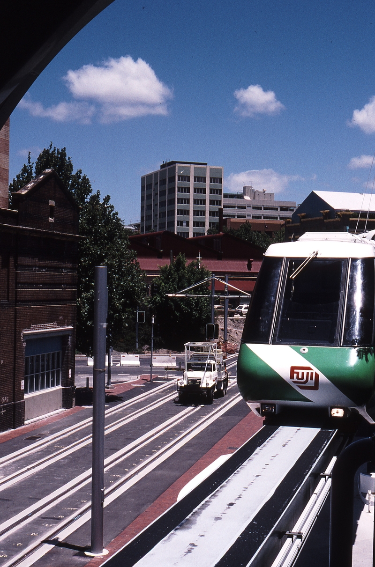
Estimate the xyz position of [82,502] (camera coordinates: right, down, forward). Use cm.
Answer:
(-394, 819, 2186)

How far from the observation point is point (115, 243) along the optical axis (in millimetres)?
40562

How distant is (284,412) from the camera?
9.98 metres

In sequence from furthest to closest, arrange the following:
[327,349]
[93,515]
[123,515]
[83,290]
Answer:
[83,290], [123,515], [93,515], [327,349]

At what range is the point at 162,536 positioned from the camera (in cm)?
1116

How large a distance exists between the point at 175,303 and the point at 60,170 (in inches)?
873

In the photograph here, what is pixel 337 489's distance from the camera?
9.66 feet

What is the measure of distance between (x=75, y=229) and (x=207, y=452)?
54.8ft

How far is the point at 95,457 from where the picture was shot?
17672 mm

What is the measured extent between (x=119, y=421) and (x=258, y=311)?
25.7 metres

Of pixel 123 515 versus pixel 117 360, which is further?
pixel 117 360

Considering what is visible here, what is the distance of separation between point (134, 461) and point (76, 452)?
3146 mm

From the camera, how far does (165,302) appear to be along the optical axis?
69.2 m

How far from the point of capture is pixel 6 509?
68.3 feet

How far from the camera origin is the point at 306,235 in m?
11.6

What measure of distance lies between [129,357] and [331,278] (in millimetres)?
48595

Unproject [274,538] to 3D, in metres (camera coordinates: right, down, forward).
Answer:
(1.61, 4.69, 10.74)

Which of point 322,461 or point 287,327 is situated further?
point 322,461

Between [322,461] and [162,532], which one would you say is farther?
[322,461]

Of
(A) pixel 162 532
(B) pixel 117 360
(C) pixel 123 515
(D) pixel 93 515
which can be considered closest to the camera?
(A) pixel 162 532

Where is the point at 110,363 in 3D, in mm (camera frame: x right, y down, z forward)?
(-5816, 6046, 44094)

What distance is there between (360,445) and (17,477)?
940 inches

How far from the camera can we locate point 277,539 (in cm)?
1088
